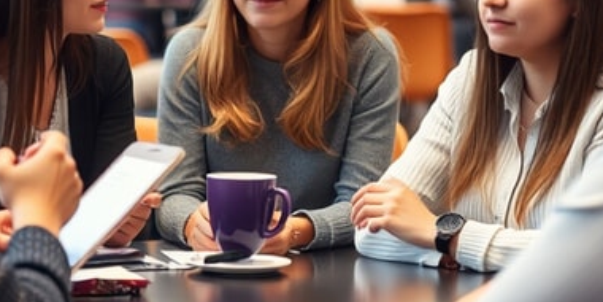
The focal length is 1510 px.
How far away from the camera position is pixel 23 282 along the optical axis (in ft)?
4.85

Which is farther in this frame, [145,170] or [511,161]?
[511,161]

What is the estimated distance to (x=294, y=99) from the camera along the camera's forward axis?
262 centimetres

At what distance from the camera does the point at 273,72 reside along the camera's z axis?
8.79ft

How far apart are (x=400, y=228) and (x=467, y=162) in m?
0.29

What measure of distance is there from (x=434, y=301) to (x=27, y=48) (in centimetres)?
88

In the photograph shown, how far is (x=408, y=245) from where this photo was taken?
7.03 ft

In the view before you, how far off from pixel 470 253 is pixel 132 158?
49cm

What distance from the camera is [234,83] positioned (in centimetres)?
265

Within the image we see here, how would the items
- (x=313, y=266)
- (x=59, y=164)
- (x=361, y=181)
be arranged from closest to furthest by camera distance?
1. (x=59, y=164)
2. (x=313, y=266)
3. (x=361, y=181)

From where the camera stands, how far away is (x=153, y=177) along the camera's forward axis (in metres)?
1.85

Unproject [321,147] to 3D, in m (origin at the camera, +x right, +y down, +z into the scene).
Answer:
(0.03, -0.01, 2.62)

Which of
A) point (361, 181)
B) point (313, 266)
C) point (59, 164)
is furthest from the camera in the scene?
point (361, 181)

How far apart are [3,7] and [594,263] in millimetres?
1341

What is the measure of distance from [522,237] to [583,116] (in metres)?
0.26

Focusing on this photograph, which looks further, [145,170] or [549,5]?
[549,5]

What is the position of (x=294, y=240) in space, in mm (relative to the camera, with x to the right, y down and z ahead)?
(-11, 133, 2253)

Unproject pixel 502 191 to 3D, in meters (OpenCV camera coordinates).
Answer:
(0.30, 0.06, 2.31)

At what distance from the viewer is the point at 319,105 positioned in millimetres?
2613

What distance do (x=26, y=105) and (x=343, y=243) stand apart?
0.55 m

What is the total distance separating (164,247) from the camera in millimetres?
2238

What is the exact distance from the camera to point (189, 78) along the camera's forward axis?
8.73 ft

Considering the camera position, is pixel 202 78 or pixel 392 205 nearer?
pixel 392 205
